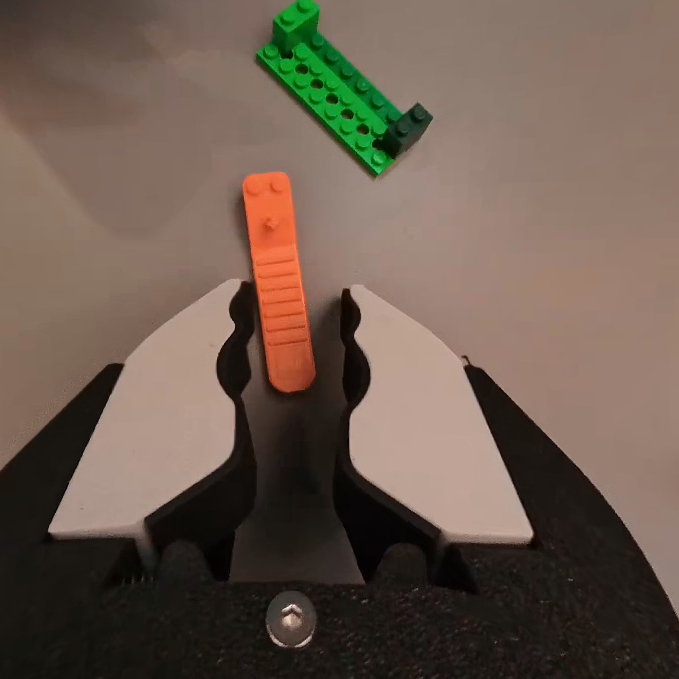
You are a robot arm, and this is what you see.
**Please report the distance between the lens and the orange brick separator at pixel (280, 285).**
140 mm

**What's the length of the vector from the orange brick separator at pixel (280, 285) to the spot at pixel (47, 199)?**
85 mm

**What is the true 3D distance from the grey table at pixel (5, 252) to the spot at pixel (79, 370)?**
47 mm

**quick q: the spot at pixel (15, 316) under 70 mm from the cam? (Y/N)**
N

